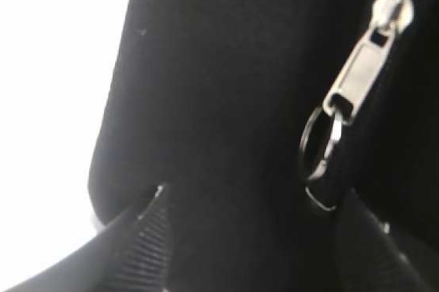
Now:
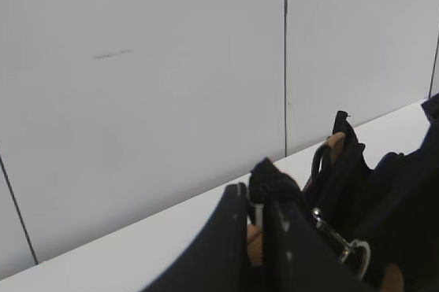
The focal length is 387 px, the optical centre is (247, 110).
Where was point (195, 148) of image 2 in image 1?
out of view
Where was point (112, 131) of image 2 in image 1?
out of view
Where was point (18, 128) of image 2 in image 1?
out of view
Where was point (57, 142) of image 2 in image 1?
out of view
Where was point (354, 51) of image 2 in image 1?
out of view
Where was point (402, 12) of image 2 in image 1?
out of view
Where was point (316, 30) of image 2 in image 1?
out of view
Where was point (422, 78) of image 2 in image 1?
out of view
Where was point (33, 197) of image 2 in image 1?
out of view
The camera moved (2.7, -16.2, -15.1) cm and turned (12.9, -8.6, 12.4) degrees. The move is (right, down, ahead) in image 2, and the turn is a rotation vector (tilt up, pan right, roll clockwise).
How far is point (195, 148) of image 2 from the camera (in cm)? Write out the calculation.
Same point in image 1: out of view, so can't triangulate
Estimated depth ≈ 54.5 cm
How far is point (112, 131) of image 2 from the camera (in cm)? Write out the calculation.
Same point in image 1: out of view, so can't triangulate
Estimated depth ≈ 46.8 cm
